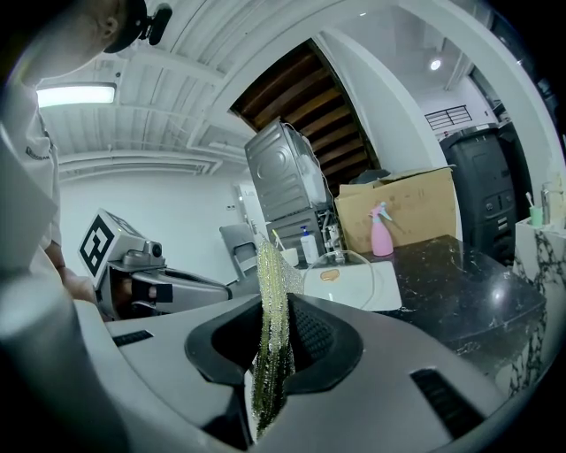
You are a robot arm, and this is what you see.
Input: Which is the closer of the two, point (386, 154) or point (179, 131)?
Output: Looks like point (386, 154).
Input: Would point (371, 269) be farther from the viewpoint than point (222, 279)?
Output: no
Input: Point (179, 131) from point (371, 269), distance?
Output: Close to 2.66 m.
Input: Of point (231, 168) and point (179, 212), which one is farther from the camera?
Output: Point (231, 168) is further.
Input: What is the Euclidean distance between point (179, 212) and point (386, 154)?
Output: Somewhere around 3.06 m.
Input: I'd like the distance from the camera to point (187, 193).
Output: Around 1.99 m.
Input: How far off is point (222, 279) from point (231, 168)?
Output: Somewhere around 2.33 m.
